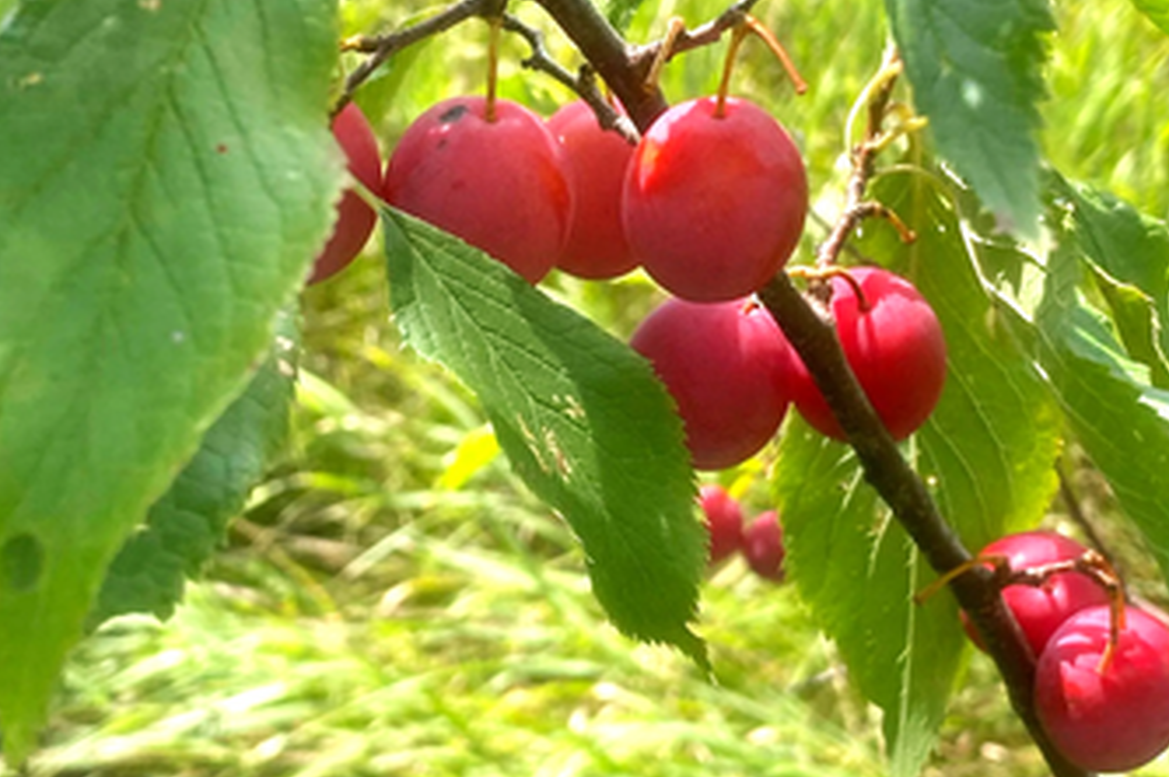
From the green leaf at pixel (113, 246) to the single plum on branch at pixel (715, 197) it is 4 in.
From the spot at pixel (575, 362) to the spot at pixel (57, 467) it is 4 in.
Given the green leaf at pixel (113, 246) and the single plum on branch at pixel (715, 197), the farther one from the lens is the single plum on branch.
